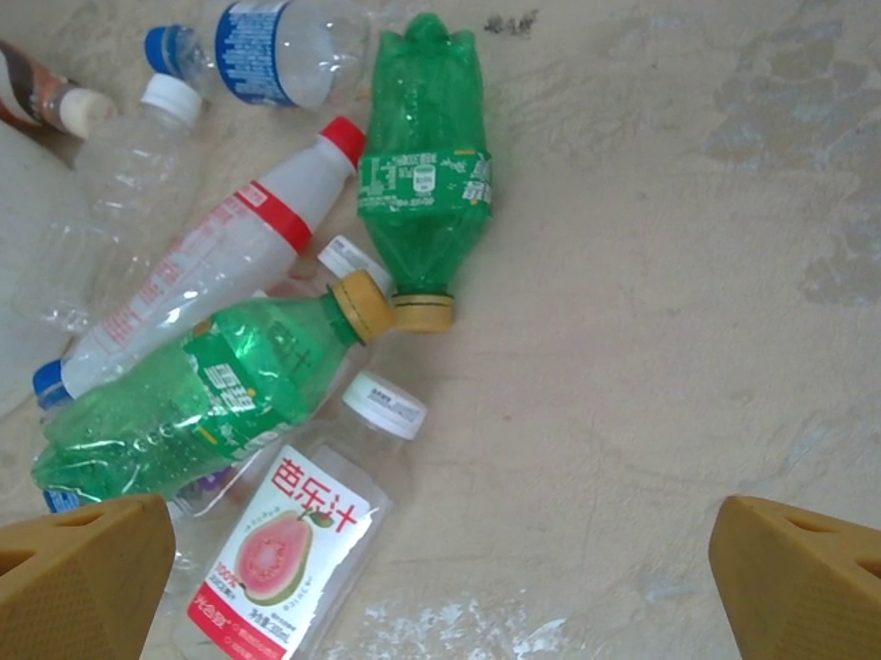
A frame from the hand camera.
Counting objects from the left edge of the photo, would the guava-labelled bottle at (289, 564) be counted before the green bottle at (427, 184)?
Yes.
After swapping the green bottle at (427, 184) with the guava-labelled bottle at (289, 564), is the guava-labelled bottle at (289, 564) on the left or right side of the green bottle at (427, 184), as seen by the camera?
Right.
